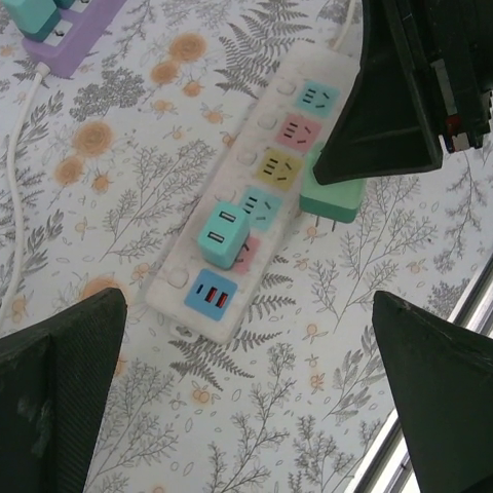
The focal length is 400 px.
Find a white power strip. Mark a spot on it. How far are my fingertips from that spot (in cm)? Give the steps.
Where the fingertips would meet: pixel (247, 298), depth ≈ 14.9 cm
White power strip: pixel (204, 298), depth ≈ 32.8 cm
Forward = object depth − fingertip depth = 32.8 − 14.9 = 17.9 cm
Right of the fingertips ≈ -3.3 cm
Down from the fingertips ≈ 2.3 cm
Distance = √(forward² + right² + down²) = √(17.9² + (-3.3)² + 2.3²) = 18.3 cm
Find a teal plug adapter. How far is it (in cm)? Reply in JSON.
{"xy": [36, 17], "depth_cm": 40.1}
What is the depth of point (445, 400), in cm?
9.3
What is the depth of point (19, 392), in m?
0.08
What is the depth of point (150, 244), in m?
0.38
